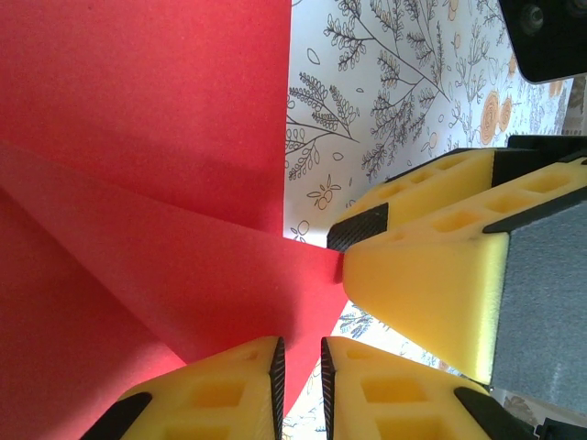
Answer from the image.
**Question:** Checking: how far is the spot at pixel (138, 285) from my camera right now?
**Answer:** 8.0cm

**Question:** So how far away from us is the sheet seen at (147, 119) in this picture?
**Answer:** 8.1cm

**Question:** Work out how far the spot at pixel (450, 276) is from the sheet seen at (147, 119).
**Answer:** 7.7cm

**Question:** How distant is the spot at pixel (515, 131) from the spot at pixel (353, 368)?
**Answer:** 32.9cm

